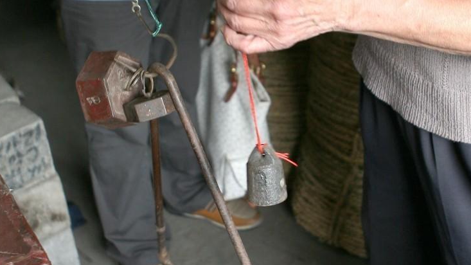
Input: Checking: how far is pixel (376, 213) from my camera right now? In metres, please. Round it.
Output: 1.8
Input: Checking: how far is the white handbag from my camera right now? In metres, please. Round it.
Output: 2.3
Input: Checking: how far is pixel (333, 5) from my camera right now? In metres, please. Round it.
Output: 1.2
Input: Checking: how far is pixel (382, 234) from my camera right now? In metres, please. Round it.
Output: 1.8
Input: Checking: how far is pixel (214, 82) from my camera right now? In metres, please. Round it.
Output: 2.3
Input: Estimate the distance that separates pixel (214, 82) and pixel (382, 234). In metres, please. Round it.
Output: 0.7
